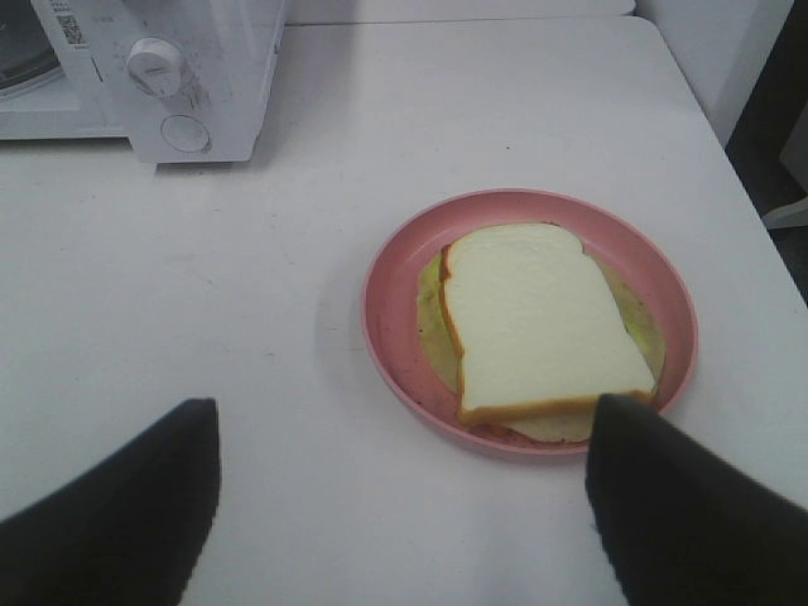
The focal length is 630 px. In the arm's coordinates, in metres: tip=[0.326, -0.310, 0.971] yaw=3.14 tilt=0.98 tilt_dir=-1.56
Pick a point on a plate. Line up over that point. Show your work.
Plate: at (392, 328)
Going straight down, the gripper lands: below the image
Error right in the image ≈ -0.005 m
Error up in the image ≈ 0.174 m
Image right, in the arm's axes = (cos(yaw), sin(yaw)) = (cos(3.14), sin(3.14)) = (-1.000, 0.002)
Image up, in the arm's axes = (-sin(yaw), cos(yaw)) = (-0.002, -1.000)
Move = error right * image right + error up * image up = -0.005 * (-1.000, 0.002) + 0.174 * (-0.002, -1.000) = (0.005, -0.174) m
New position = tip + move = (0.326, -0.310) + (0.005, -0.174) = (0.331, -0.484) m
Distance to move = sqrt(0.005^2 + (-0.174)^2) = 0.174 m
Lined up before moving (within 0.02 m)? 0.174 >= 0.02, so no
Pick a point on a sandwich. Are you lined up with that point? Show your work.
Sandwich: at (542, 323)
Going straight down, the gripper lands: below the image
Error right in the image ≈ 0.083 m
Error up in the image ≈ 0.146 m
Image right, in the arm's axes = (cos(yaw), sin(yaw)) = (cos(3.14), sin(3.14)) = (-1.000, 0.002)
Image up, in the arm's axes = (-sin(yaw), cos(yaw)) = (-0.002, -1.000)
Move = error right * image right + error up * image up = 0.083 * (-1.000, 0.002) + 0.146 * (-0.002, -1.000) = (-0.083, -0.146) m
New position = tip + move = (0.326, -0.310) + (-0.083, -0.146) = (0.243, -0.456) m
Distance to move = sqrt((-0.083)^2 + (-0.146)^2) = 0.168 m
Lined up (within 0.02 m)? 0.168 >= 0.02, so no
